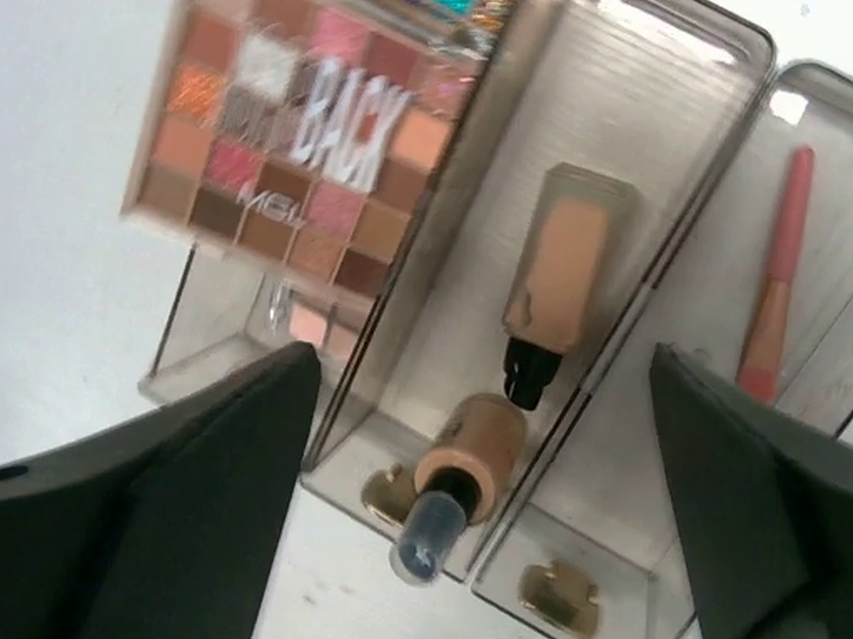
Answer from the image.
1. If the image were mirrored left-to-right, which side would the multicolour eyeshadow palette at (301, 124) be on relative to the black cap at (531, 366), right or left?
right
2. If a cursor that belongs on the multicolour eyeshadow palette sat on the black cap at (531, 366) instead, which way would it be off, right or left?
right
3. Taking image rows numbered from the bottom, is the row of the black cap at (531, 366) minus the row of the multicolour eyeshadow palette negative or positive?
negative
